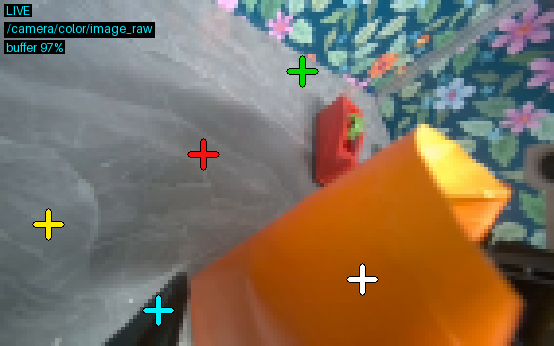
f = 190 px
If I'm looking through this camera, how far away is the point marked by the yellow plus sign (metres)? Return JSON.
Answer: {"estimate_m": 0.139}
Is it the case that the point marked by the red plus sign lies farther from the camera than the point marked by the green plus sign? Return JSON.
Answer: {"estimate": false}
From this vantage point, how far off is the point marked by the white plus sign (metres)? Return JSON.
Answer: {"estimate_m": 0.069}
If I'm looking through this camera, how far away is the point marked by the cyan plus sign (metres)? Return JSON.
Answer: {"estimate_m": 0.067}
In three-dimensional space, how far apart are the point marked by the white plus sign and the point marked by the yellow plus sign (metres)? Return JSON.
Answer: {"estimate_m": 0.204}
